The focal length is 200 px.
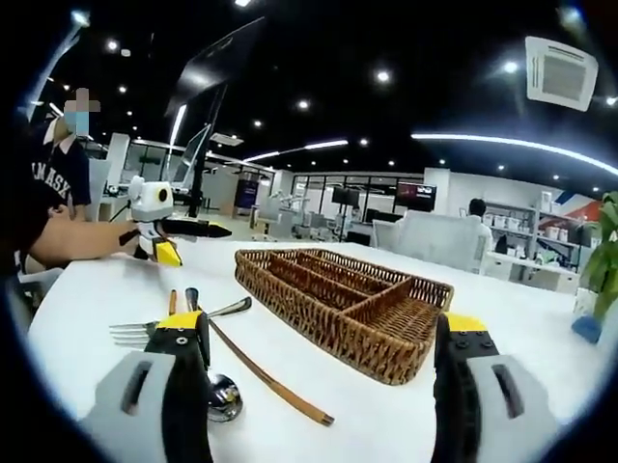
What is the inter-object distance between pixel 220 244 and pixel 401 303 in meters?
0.541

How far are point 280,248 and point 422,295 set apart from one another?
47.1cm

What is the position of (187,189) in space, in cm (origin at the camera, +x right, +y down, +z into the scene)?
(-44.8, -12.2, 57.9)

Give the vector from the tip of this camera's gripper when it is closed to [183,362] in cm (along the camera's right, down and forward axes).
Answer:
(-6.5, -0.1, -7.5)

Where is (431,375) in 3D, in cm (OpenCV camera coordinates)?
(12.1, 16.4, 15.2)

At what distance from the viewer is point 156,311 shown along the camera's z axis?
0.175 meters

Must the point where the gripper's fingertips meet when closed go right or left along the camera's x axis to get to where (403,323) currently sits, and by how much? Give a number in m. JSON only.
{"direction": "right", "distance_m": 0.112}

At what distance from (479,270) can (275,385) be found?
1029 mm

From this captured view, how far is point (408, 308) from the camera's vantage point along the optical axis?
31.4 cm

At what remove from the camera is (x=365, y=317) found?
0.242m

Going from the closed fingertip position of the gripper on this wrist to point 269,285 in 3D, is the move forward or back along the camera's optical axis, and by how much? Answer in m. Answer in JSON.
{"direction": "forward", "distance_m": 0.144}

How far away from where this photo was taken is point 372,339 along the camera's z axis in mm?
161

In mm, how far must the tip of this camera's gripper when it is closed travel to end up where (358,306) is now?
108

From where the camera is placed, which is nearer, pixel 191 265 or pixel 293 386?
pixel 293 386

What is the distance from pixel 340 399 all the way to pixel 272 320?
0.144 metres

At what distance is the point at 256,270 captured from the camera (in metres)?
0.297

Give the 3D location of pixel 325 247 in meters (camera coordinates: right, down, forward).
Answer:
(0.025, 0.091, 0.848)

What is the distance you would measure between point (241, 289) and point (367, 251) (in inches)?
28.26

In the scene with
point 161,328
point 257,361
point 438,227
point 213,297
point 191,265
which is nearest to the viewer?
point 161,328

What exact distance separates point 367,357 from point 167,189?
376 mm

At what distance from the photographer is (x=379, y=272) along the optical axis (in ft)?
1.389

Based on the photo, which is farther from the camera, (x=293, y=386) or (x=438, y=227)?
(x=438, y=227)

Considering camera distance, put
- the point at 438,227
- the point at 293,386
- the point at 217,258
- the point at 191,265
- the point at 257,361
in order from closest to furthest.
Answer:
the point at 293,386, the point at 257,361, the point at 191,265, the point at 217,258, the point at 438,227

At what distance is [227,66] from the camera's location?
518 mm

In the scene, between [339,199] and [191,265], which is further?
[339,199]

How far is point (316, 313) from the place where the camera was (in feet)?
0.684

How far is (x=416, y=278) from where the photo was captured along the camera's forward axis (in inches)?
14.33
